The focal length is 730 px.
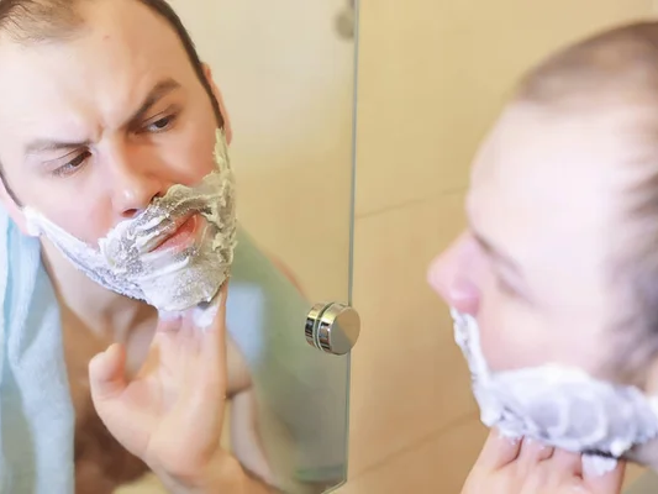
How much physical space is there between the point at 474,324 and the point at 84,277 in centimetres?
32

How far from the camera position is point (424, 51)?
0.69m

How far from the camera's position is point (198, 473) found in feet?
2.28

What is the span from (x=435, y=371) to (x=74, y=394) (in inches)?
12.2

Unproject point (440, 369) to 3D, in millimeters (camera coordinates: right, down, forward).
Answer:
(97, 107, 638)

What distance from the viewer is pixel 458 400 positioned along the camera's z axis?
0.61 m

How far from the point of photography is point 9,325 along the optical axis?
0.57 m

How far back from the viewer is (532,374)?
1.50 feet

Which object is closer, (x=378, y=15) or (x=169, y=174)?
(x=169, y=174)

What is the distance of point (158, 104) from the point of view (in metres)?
0.58

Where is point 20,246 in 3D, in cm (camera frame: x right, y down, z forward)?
(-24, 0, 57)

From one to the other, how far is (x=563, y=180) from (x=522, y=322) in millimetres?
91

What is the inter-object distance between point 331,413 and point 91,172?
38 cm

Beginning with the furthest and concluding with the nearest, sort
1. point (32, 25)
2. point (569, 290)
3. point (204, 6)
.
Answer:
point (204, 6)
point (32, 25)
point (569, 290)

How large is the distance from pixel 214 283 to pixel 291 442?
0.22m

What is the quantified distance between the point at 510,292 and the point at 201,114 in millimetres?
309

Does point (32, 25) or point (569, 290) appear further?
point (32, 25)

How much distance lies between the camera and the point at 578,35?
17.4 inches

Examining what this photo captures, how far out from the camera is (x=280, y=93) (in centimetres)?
68

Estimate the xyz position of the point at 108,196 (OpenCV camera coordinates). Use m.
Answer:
(-0.17, -0.04, 0.57)

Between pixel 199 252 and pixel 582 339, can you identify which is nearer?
pixel 582 339

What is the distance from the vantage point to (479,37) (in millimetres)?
598

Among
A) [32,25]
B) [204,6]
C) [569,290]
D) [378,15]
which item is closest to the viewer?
[569,290]
